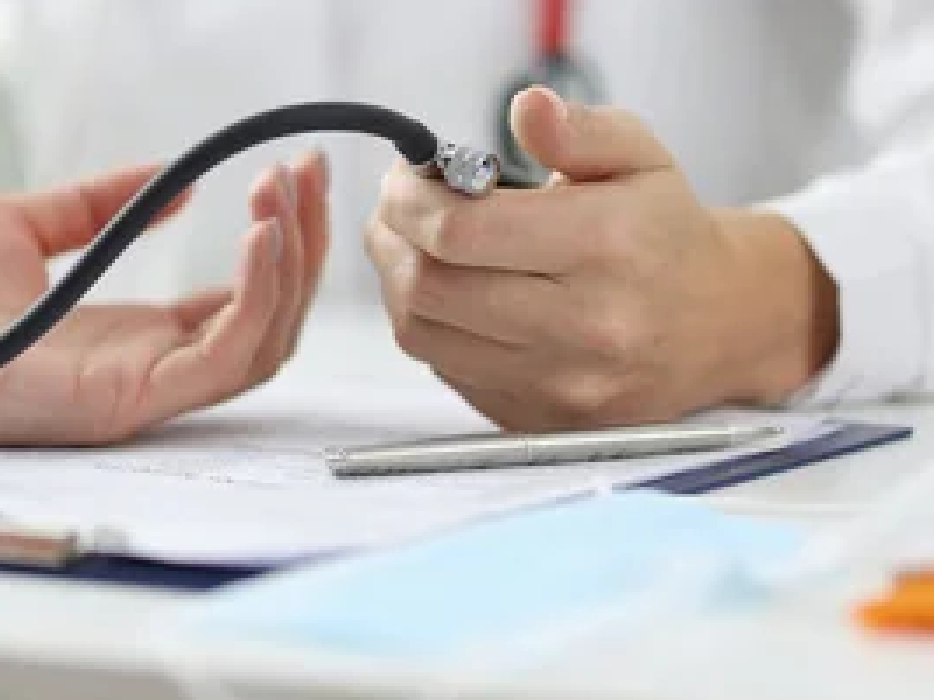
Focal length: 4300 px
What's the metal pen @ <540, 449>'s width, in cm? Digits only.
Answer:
0.8
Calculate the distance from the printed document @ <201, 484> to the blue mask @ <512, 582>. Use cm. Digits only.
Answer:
18.3
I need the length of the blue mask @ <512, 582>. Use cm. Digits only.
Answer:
14.8
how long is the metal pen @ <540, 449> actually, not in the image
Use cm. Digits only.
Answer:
13.1
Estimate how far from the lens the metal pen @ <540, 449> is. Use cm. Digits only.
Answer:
123.1
